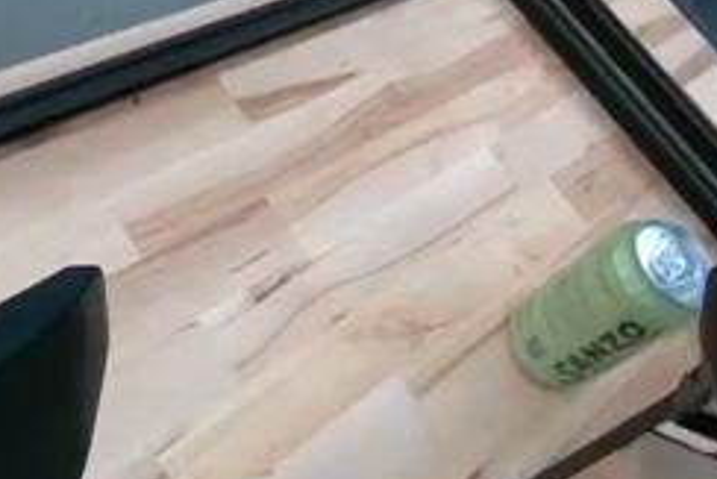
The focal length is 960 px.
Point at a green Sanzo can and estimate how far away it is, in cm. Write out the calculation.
Location: (606, 304)
Opposite edges: (513, 355), (704, 244)
Size in the image = √((704 − 513)² + (355 − 244)²) = 221 px
True size ≈ 13.4 cm
Distance from the camera = focal length × true size / size in the image = 960 × 13.4 / 221 = 58.2 cm
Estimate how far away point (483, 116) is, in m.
0.724
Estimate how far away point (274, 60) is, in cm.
65.9
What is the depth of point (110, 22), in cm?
171.9
